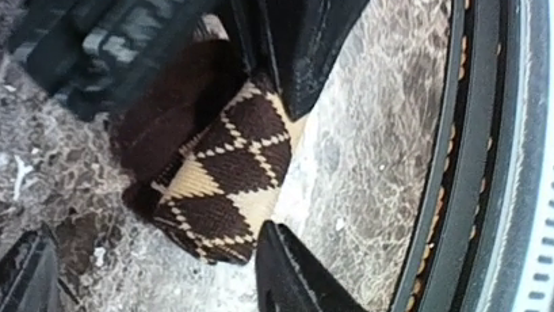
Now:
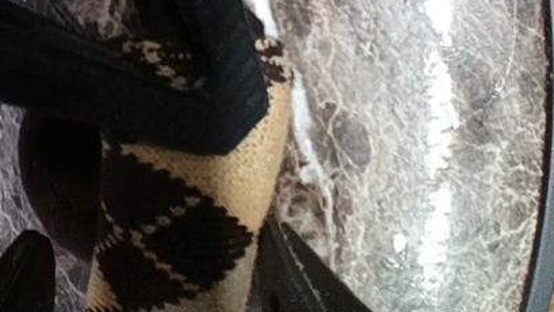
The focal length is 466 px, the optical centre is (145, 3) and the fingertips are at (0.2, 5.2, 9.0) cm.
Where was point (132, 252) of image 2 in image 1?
[249, 152]
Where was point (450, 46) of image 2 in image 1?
[388, 126]
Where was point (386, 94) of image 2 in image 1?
[354, 137]
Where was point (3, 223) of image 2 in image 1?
[83, 138]
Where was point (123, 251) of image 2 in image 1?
[244, 151]
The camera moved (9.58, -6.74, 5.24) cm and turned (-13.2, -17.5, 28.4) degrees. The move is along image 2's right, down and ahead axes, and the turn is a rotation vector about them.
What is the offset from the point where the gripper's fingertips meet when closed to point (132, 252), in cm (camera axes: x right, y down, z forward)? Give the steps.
In image 1: (249, 152)
Lens distortion: large, but it has little effect on this depth
With the camera's turn undone = (249, 152) rotated by (13.2, 17.5, -28.4) degrees = (444, -55)
Disparity in x = 444 − 132 = 312 px
Pixels from centre = 444 − 145 = 299 px
Depth = (focal length × move right − pixels from centre × move ahead) / disparity = (466 × 9.58 − 299 × 5.24) / 312 = (4464.28 − 1566.76) / 312 = 2897.52 / 312 = 9.3 cm
Right of the camera ≈ -0.3 cm
Down from the camera ≈ 5.5 cm
From the fingertips = (right, down, depth) − fingertips = (-0.3, 5.5, 9.3) − (0.2, 5.2, 9.0) = (-0.5, 0.3, 0.3) cm
Between the fingers? yes
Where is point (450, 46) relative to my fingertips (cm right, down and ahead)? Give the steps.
In image 1: (388, 126)
Lens distortion: large, but it has little effect on this depth
With the camera's turn undone = (388, 126) rotated by (13.2, 17.5, -28.4) degrees = (616, -167)
Disparity in y = -167 − 46 = -213 px
Pixels from centre = -167 − 3 = -170 px
Depth = (focal length × move down − pixels from centre × move ahead) / disparity = (466 × (-6.74) − (-170) × 5.24) / (-213) = (-3140.84 − (-890.8)) / (-213) = -2250.04 / (-213) = 10.6 cm
Right of the camera ≈ 8.1 cm
Down from the camera ≈ 1.2 cm
From the fingertips = (right, down, depth) − fingertips = (8.1, 1.2, 10.6) − (0.2, 5.2, 9.0) = (7.9, -4.0, 1.6) cm
Between the fingers? no
